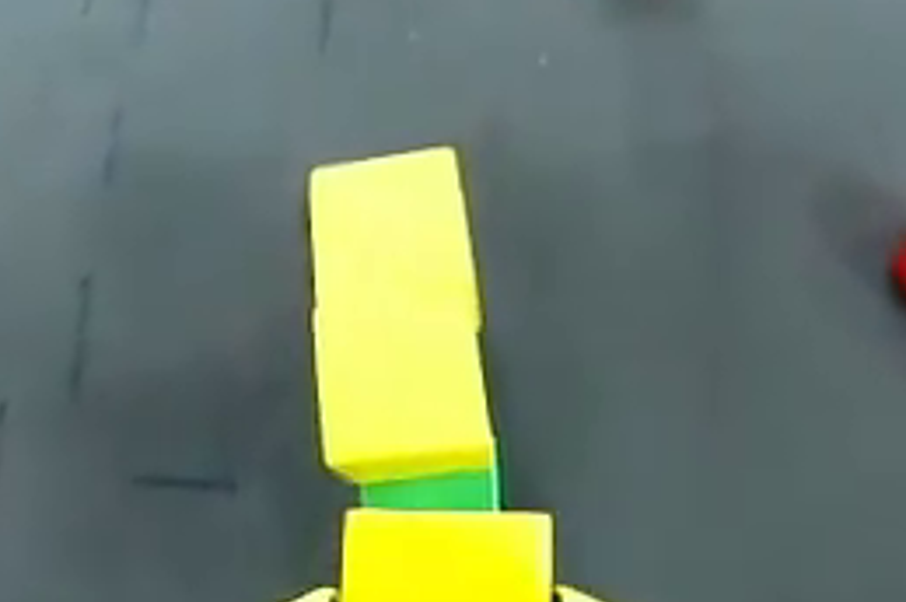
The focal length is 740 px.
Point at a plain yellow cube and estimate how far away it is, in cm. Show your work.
Location: (397, 376)
Opposite edges: (397, 313), (410, 477)
Size in pixels = sqrt((410 - 397)**2 + (477 - 313)**2) = 165 px
Physical size ~ 3.0 cm
Depth = focal length * physical size / size in pixels = 740 * 3.0 / 165 = 13.5 cm
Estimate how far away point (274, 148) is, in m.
0.257
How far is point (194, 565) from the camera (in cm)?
21.1
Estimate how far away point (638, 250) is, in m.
0.235
